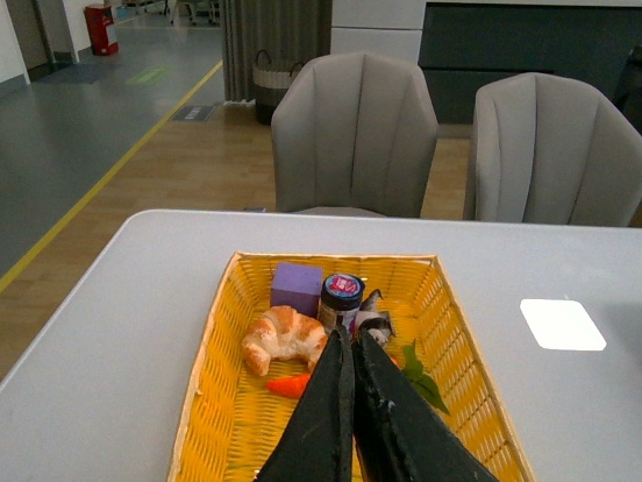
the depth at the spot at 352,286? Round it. 53 cm
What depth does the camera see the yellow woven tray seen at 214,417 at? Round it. 43 cm
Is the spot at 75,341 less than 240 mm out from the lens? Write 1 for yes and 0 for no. 0
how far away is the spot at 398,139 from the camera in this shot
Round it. 117 cm
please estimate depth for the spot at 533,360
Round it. 56 cm
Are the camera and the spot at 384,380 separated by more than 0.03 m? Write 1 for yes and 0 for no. 1
